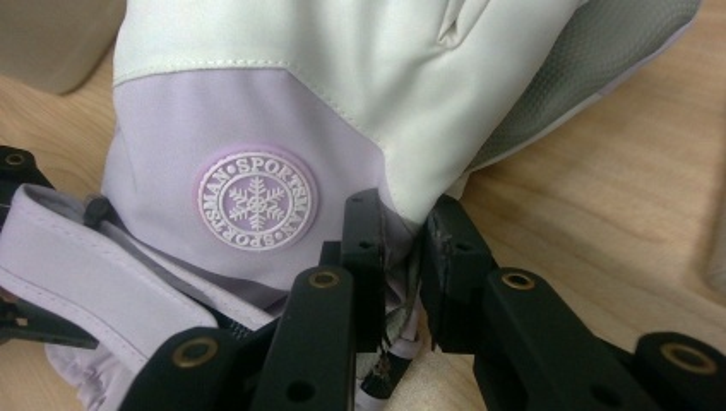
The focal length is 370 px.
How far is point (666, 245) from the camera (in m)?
0.12
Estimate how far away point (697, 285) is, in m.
0.11
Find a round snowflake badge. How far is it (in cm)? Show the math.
Pixel: (255, 189)
Edge pixels: (199, 201), (312, 201)
Apparent size = 312 − 199 = 113 px
Physical size ≈ 2.7 cm
Distance from the camera = focal length × physical size / apparent size = 370 × 2.7 / 113 = 8.8 cm
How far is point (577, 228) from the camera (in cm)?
12.6
